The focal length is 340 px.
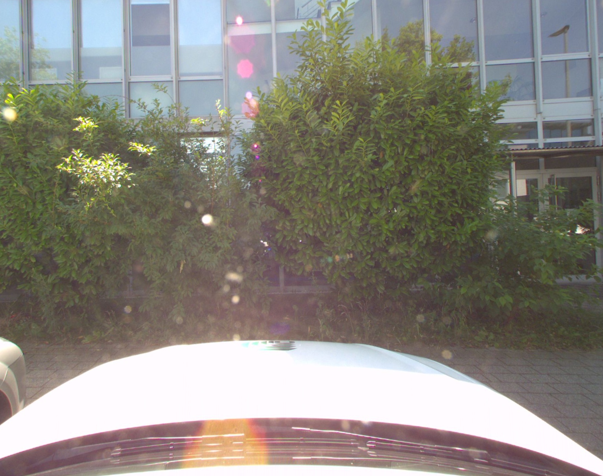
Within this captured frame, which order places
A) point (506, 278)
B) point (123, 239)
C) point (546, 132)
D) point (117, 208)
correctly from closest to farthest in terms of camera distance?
point (117, 208) → point (123, 239) → point (506, 278) → point (546, 132)

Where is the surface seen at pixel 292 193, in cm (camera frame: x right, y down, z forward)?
(-12, -52, 389)

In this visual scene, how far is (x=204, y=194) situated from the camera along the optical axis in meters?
3.75

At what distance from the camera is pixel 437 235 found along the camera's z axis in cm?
408

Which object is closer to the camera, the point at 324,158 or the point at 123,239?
the point at 324,158

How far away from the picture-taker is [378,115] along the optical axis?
150 inches

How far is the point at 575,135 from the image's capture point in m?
9.88

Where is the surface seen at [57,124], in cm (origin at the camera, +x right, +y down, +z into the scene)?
(-291, -133, 361)

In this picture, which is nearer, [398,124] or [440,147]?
[398,124]

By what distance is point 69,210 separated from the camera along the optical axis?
3.42 m

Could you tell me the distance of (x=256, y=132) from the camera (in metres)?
4.52

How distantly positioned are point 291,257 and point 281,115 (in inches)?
69.4

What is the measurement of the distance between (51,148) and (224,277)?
8.54ft

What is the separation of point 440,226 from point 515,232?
780 mm

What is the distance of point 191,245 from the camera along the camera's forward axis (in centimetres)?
348

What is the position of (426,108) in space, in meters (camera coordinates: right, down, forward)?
(1.34, -1.39, 3.74)

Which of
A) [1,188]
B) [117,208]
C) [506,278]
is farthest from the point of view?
[506,278]

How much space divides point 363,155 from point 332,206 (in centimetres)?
64

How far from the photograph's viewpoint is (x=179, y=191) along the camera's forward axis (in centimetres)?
399

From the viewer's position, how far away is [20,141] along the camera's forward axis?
347cm

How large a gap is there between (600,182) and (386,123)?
7.08 m

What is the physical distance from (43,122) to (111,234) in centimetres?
164
